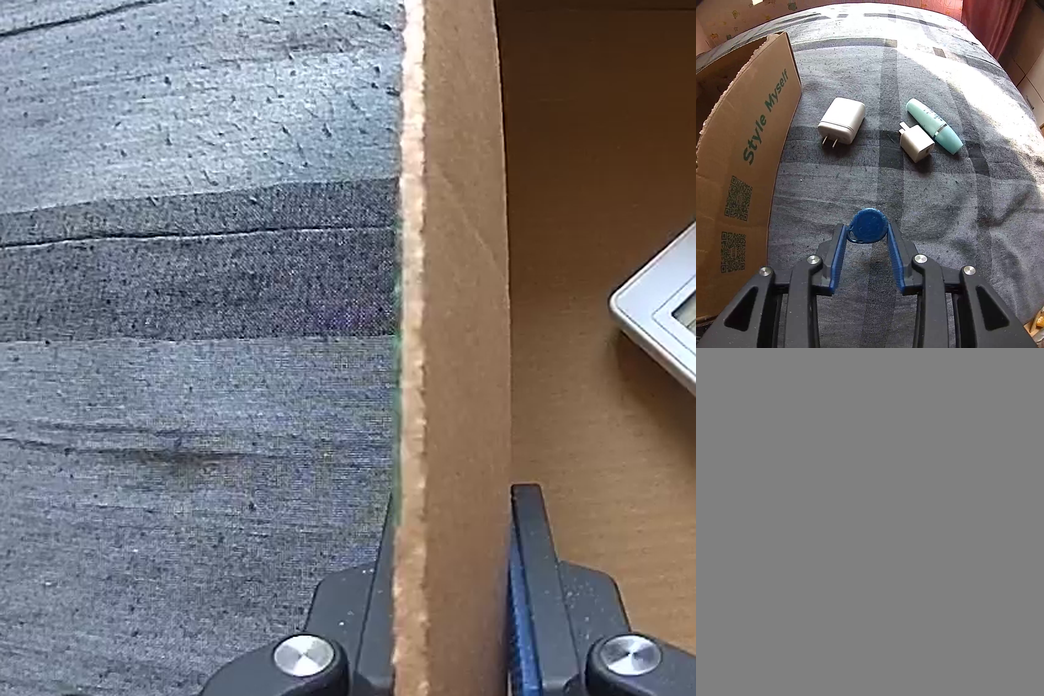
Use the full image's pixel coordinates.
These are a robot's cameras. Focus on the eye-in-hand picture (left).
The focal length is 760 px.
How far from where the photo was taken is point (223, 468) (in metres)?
0.20

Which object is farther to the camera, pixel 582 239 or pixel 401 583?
pixel 582 239

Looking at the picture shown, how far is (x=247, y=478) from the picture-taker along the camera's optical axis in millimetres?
202

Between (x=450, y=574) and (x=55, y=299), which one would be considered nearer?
(x=450, y=574)

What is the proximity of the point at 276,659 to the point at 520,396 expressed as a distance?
0.394 ft

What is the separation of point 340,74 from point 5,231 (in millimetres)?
138

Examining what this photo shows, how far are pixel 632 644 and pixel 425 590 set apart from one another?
0.096 ft

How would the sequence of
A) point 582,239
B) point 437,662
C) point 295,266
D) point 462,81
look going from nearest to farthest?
1. point 437,662
2. point 462,81
3. point 582,239
4. point 295,266

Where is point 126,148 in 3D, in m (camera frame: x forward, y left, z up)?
(0.265, 0.083, 0.072)

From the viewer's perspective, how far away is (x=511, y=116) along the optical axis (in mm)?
220

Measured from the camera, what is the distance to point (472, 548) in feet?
0.28

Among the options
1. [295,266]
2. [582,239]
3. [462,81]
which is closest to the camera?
[462,81]

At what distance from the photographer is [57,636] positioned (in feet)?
0.64

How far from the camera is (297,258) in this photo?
0.23 metres

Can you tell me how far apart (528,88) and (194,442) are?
0.15 m

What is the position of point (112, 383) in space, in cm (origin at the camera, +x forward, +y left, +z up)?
(22.4, 7.2, -1.1)

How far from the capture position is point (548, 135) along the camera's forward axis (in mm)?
215

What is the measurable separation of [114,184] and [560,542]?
19.0 cm

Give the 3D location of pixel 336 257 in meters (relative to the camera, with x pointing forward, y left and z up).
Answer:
(0.223, 0.004, 0.026)

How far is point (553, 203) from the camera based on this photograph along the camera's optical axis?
0.676 ft

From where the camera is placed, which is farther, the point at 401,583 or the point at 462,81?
the point at 462,81

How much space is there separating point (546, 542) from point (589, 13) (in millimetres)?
199

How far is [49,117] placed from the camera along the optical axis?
0.934 feet
